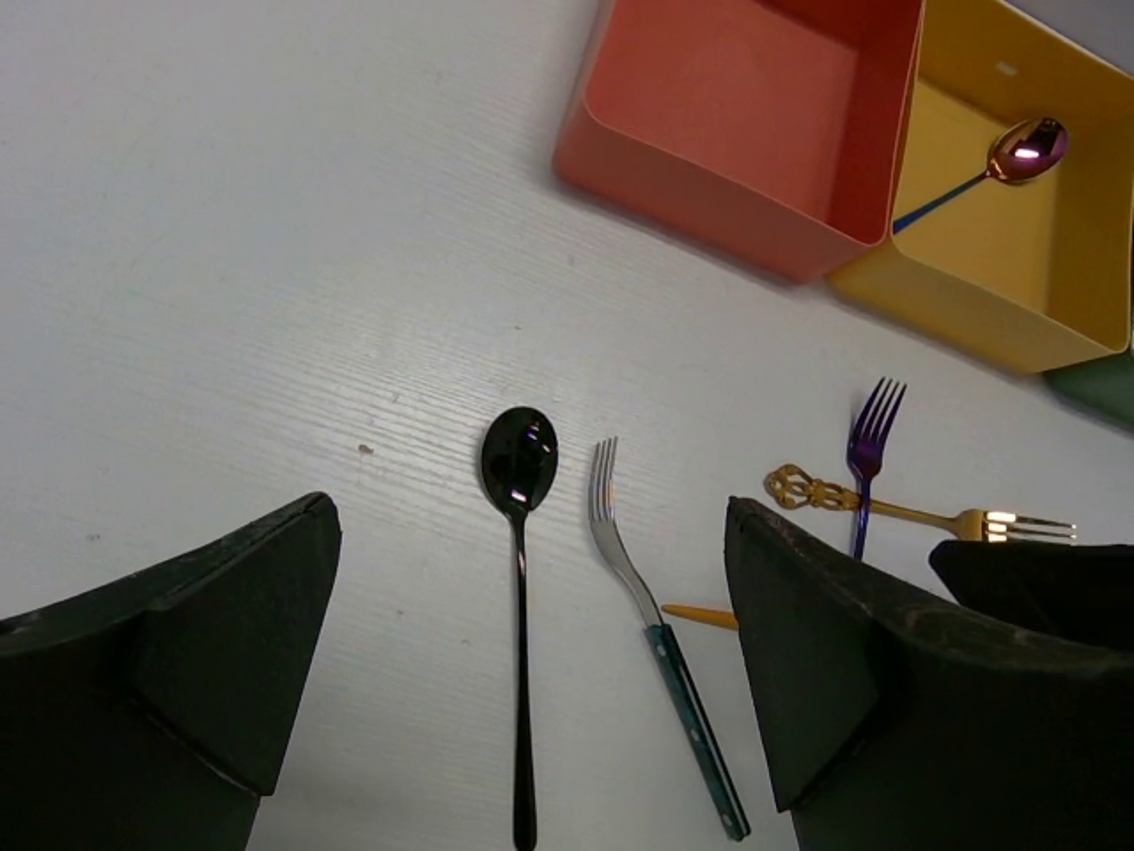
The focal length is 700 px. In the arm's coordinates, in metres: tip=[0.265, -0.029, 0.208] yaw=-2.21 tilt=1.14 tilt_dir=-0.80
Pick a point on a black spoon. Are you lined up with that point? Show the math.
Black spoon: pixel (521, 447)
Where the gripper would land if lowered straight down: (411, 557)
Offset right in the picture ≈ 0.047 m
Offset up in the picture ≈ 0.052 m
Picture right, in the arm's axes = (cos(yaw), sin(yaw)) = (cos(-2.21), sin(-2.21)) = (-0.597, -0.803)
Picture up, in the arm's axes = (-sin(yaw), cos(yaw)) = (0.803, -0.597)
Move = offset right · picture right + offset up · picture up = 0.047 · (-0.597, -0.803) + 0.052 · (0.803, -0.597) = (0.014, -0.069) m
New position = tip + move = (0.265, -0.029) + (0.014, -0.069) = (0.279, -0.098) m
Length of the move = √(0.014² + (-0.069)²) = 0.070 m
Lined up (within 0.02 m)? 0.070 ≥ 0.02, so no
